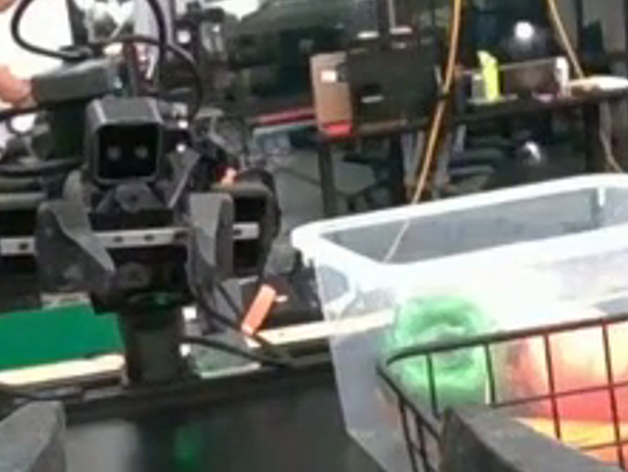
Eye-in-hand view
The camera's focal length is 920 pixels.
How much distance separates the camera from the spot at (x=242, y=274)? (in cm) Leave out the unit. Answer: 63.4
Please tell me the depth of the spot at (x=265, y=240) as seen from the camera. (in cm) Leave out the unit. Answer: 63.3
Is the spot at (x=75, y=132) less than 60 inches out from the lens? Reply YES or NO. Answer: YES.
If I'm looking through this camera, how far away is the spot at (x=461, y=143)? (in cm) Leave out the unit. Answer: 425.8
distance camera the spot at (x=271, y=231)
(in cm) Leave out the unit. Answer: 63.3
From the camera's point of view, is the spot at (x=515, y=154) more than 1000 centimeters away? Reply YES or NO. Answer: NO.
